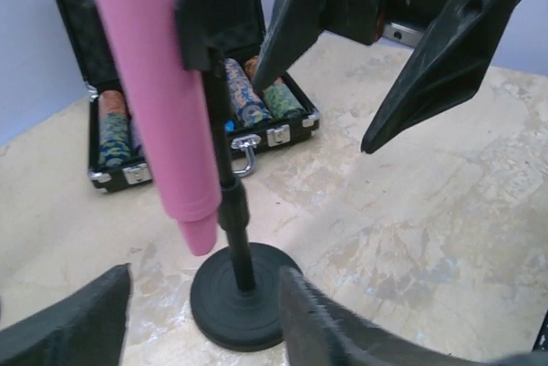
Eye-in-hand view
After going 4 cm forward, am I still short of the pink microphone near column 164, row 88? yes
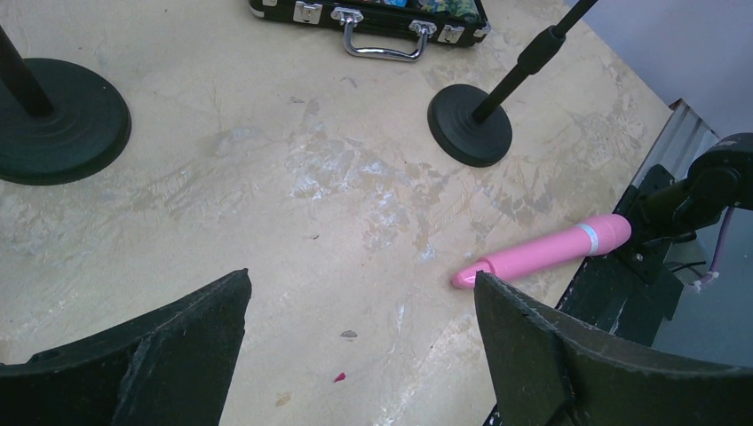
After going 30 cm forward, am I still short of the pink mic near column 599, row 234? no
